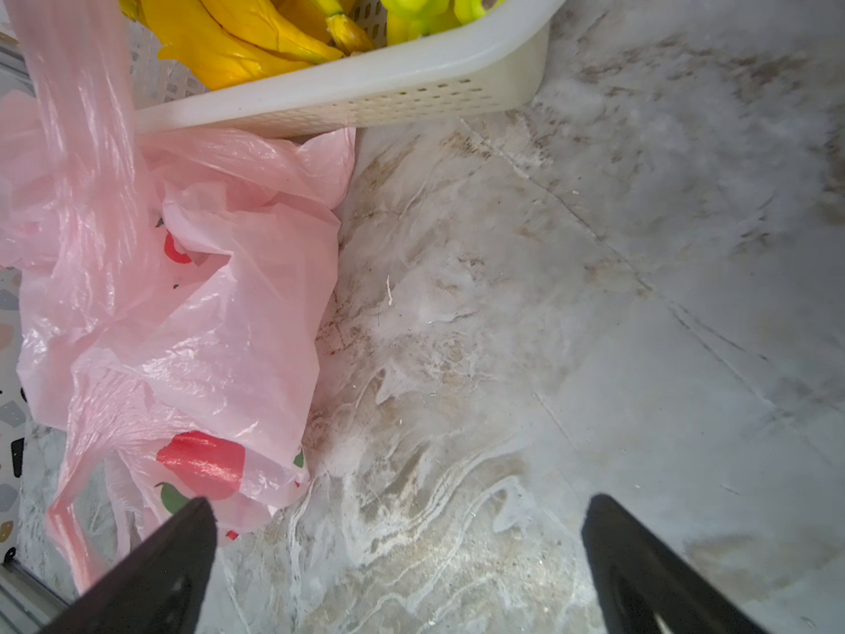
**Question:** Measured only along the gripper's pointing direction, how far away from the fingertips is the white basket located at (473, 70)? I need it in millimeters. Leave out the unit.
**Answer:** 79

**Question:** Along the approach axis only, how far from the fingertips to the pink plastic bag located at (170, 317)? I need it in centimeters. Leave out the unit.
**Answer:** 10.2

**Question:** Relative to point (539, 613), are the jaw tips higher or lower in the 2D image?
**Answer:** higher

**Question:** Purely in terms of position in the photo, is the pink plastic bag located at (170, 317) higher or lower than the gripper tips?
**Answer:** higher

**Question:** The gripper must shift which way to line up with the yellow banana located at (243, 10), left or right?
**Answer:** left

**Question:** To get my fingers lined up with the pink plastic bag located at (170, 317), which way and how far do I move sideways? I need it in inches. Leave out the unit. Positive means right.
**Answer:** -4.5

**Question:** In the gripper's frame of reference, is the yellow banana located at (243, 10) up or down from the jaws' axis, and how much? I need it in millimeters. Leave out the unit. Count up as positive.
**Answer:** 124

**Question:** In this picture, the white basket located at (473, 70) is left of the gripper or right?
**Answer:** right

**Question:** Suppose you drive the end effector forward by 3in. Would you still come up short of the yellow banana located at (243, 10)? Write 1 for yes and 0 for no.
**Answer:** 1

